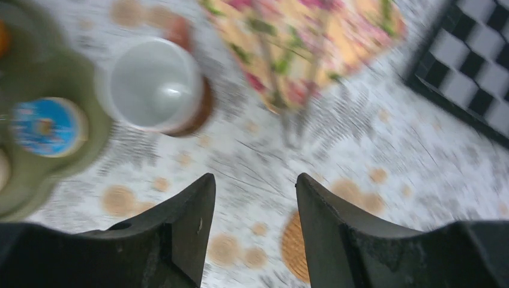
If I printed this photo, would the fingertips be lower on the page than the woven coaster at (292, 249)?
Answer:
no
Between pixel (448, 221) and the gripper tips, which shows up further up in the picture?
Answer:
the gripper tips
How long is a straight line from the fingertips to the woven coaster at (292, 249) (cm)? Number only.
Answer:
22.7
